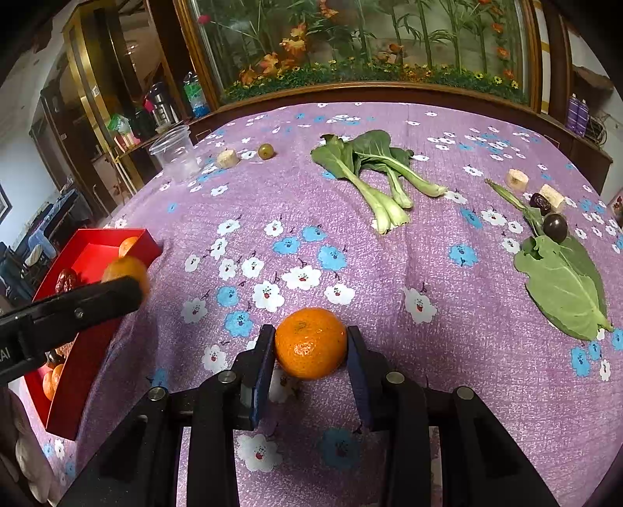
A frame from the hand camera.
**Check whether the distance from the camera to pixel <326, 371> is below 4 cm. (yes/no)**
No

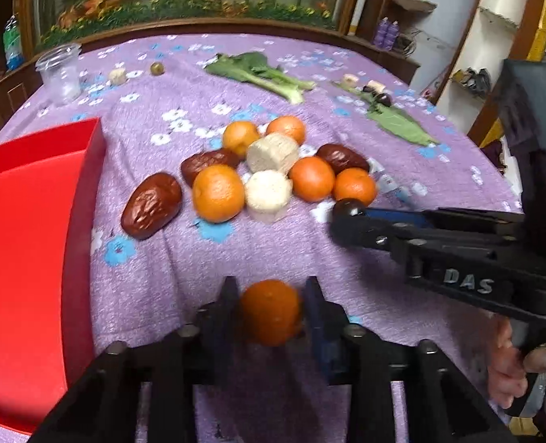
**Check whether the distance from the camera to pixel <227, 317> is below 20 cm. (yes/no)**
Yes

